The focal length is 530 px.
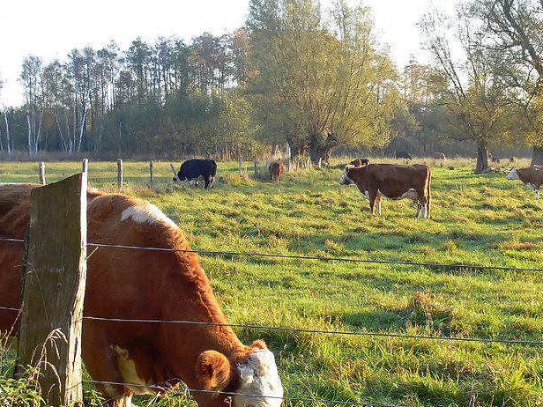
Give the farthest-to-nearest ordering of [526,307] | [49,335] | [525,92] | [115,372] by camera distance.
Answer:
[525,92]
[526,307]
[115,372]
[49,335]

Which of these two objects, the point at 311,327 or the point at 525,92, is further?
the point at 525,92

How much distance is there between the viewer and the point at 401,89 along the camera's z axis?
118 feet

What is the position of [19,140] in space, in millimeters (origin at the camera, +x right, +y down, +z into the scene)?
(-30427, -7599, 66005)

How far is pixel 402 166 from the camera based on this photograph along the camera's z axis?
1754 centimetres

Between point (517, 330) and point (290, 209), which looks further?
point (290, 209)

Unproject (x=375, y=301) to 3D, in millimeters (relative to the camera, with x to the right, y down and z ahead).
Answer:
(1350, 1267, 6755)

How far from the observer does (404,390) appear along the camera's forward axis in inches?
173

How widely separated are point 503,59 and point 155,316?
30.8m

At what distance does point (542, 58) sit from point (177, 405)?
101 feet

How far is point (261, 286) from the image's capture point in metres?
7.64

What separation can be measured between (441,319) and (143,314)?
4062 millimetres

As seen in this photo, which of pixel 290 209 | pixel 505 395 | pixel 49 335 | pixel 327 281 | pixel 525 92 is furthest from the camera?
pixel 525 92

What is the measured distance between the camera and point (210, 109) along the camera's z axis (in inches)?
2189

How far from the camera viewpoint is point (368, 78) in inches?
1354

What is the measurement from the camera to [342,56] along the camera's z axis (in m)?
34.1

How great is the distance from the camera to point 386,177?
17.6 meters

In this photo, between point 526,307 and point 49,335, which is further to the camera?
point 526,307

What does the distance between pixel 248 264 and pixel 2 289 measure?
517 centimetres

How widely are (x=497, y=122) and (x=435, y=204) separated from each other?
14980 millimetres

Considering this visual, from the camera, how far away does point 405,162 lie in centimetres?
4108

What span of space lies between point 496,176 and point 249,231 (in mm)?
20702

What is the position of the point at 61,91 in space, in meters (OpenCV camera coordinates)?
(-25.58, -13.68, 66.39)
